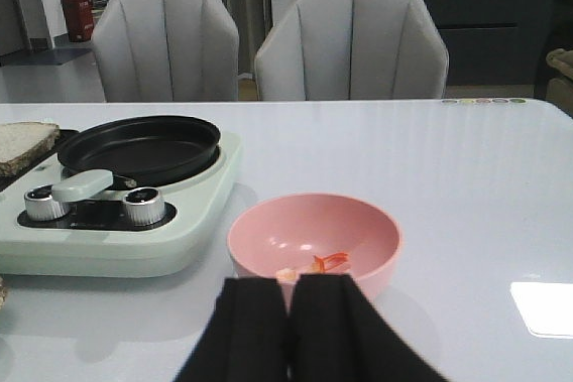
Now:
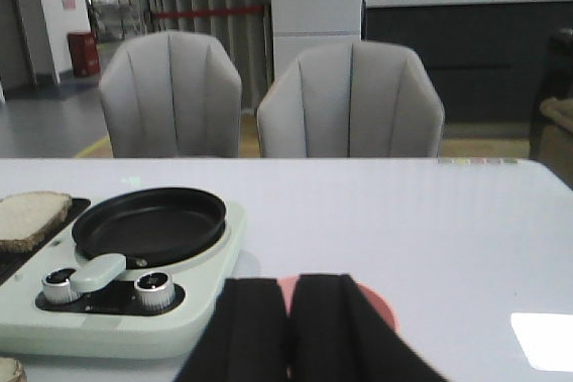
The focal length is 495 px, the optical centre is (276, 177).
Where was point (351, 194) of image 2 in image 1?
[352, 130]
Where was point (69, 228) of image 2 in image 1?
[55, 154]
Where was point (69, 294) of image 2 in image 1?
[52, 210]
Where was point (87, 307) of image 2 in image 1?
[72, 224]
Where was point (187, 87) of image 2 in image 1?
[182, 39]
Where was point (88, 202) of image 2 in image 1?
[76, 132]
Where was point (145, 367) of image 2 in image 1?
[136, 287]
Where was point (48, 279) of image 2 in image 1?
[31, 195]
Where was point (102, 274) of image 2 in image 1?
[87, 184]
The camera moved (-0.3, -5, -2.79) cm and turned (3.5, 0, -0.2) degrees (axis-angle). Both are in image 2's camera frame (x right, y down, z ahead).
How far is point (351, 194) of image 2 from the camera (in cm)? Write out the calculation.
Match in image 1: (352, 130)
Lens distortion: small
Corrected for the turn = (352, 130) rotated by (-3.5, 0, 0.2) degrees = (352, 161)
Parallax in y = 161 - 194 = -33 px
Pixels from centre = 161 - 177 = -16 px
Depth = (focal length * move down - pixels from centre * move ahead) / parallax = (495 * (-5) - (-16) * (-2.79)) / (-33) = (-2475 - 44.64) / (-33) = -2519.64 / (-33) = 76.4 cm
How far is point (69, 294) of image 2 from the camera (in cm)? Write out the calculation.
Match in image 1: (52, 210)
Lens distortion: small
Corrected for the turn = (52, 210) rotated by (-3.5, 0, 0.2) degrees = (51, 240)
Parallax in y = 240 - 294 = -54 px
Pixels from centre = 240 - 177 = 63 px
Depth = (focal length * move down - pixels from centre * move ahead) / parallax = (495 * (-5) - 63 * (-2.79)) / (-54) = (-2475 - (-175.77)) / (-54) = -2299.23 / (-54) = 42.6 cm
